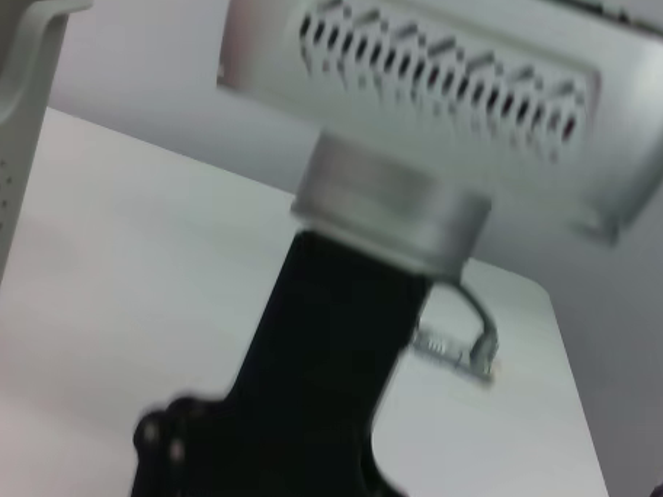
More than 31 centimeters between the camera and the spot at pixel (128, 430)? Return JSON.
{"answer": true}

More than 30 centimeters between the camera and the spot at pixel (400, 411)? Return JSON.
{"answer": true}

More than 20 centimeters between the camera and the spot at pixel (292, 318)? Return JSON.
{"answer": true}

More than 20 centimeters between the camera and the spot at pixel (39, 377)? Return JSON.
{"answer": true}

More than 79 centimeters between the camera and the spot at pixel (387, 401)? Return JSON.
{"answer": false}

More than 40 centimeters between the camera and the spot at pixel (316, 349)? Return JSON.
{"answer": false}

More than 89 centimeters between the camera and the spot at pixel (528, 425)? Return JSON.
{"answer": false}

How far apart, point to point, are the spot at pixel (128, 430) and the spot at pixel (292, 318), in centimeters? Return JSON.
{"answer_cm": 19.9}

